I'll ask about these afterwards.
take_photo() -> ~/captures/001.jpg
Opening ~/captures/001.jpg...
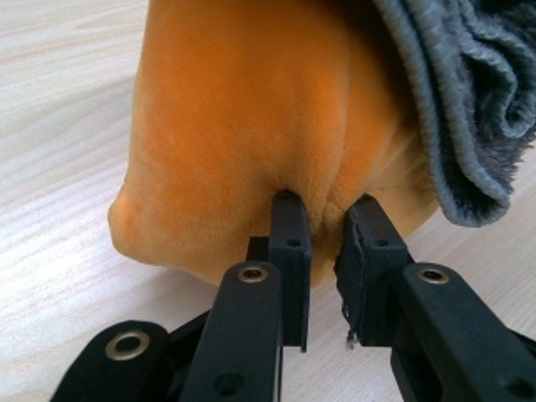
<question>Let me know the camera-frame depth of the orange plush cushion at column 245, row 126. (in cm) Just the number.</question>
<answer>9.4</answer>
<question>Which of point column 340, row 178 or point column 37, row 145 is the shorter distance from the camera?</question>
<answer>point column 340, row 178</answer>
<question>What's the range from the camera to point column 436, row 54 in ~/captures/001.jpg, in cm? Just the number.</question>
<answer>8.5</answer>
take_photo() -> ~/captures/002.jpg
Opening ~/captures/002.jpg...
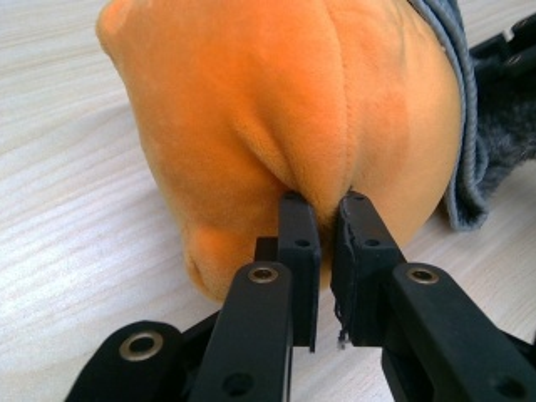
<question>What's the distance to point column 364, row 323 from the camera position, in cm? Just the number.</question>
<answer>7.8</answer>
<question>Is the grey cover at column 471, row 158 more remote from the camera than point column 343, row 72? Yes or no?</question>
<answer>Yes.</answer>
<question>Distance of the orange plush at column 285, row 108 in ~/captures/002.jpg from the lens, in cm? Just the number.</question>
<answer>8.7</answer>
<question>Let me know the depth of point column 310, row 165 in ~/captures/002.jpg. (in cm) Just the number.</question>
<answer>8.9</answer>
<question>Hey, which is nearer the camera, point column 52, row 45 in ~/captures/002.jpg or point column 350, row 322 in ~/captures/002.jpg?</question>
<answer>point column 350, row 322 in ~/captures/002.jpg</answer>
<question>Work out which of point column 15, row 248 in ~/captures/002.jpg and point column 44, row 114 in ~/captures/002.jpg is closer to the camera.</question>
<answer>point column 15, row 248 in ~/captures/002.jpg</answer>
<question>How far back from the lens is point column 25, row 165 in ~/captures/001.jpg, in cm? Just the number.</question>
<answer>18.4</answer>
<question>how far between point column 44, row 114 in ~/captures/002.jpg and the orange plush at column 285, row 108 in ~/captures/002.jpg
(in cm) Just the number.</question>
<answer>16.8</answer>
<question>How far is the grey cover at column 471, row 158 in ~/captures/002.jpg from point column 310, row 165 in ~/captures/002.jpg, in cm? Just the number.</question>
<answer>11.8</answer>
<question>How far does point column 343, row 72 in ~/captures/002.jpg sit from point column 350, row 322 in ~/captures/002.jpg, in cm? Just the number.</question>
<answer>5.7</answer>
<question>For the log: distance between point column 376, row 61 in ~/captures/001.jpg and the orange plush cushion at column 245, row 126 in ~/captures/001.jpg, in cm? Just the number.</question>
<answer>3.6</answer>
